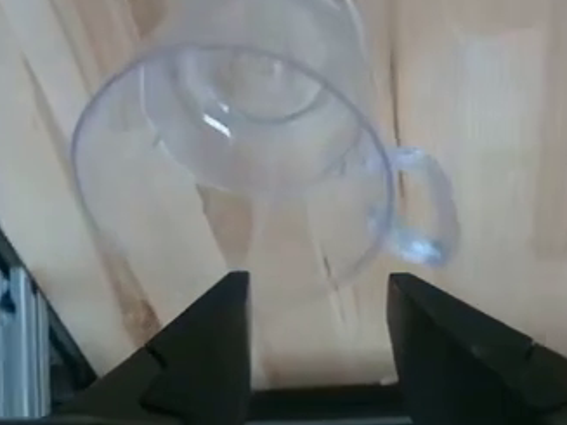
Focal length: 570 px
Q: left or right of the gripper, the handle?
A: Right
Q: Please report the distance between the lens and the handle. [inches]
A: About 9.2 inches
